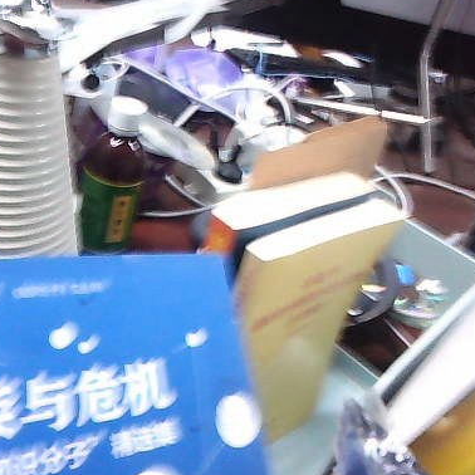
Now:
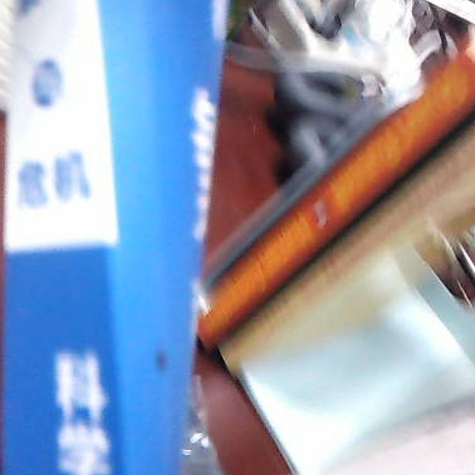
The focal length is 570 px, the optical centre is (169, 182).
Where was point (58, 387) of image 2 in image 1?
moved
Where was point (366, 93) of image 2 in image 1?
hidden
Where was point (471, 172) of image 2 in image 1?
[245, 290]
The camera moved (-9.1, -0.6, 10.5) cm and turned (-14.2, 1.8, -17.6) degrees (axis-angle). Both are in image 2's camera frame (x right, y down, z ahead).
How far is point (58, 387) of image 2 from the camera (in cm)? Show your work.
In image 1: it moved, so can't triangulate
Estimated depth ≈ 6.7 cm
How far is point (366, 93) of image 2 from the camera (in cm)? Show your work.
In image 1: hidden, so can't triangulate
Estimated depth ≈ 55.0 cm
